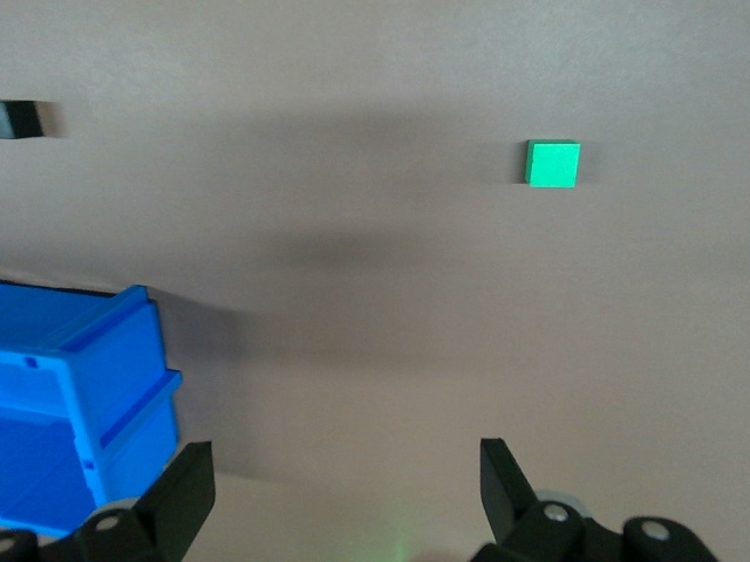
Between the blue bin @ (87, 383) and the green cube @ (553, 158), the closer to the fingers is the green cube.
